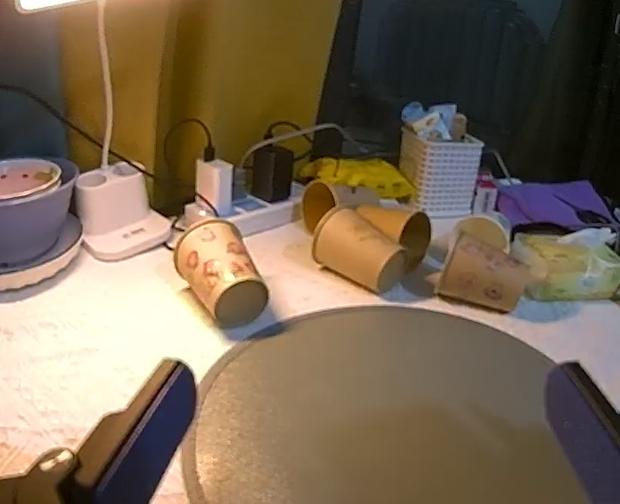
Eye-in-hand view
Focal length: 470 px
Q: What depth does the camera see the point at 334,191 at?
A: Approx. 547 millimetres.
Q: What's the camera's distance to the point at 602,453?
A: Approx. 75 millimetres.
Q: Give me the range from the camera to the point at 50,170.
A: Approx. 458 millimetres.
